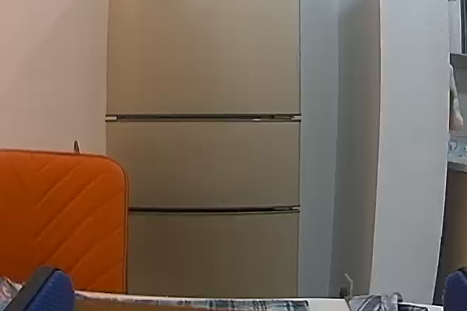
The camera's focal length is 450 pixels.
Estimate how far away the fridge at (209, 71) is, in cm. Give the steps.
Physical size ≈ 50.5 cm
Endpoints: (108, 71), (298, 71)
Size in pixels = 298 − 108 = 190 px
Distance from the camera = focal length × physical size / size in pixels = 450 × 50.5 / 190 = 119.6 cm
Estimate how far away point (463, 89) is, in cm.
174.3
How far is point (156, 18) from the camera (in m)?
1.123
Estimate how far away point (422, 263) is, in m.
1.318
